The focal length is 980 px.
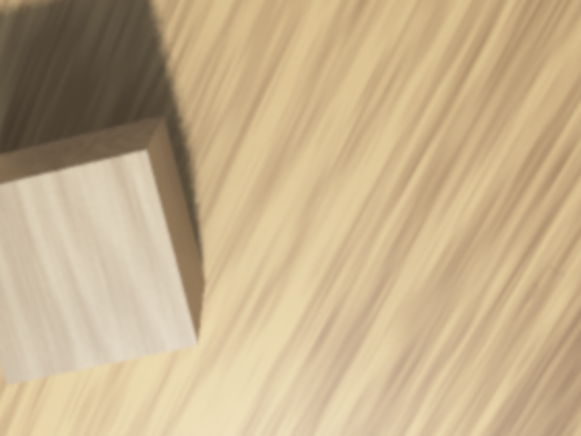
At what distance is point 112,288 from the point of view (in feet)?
0.534

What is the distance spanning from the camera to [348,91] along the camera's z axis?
0.627 ft

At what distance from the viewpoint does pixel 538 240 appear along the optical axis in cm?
20.1

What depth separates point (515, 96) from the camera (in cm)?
19.3

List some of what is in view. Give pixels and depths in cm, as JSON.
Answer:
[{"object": "cube", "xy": [81, 251], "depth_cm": 16.1}]

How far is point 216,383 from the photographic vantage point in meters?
0.206

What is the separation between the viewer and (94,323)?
0.539 feet
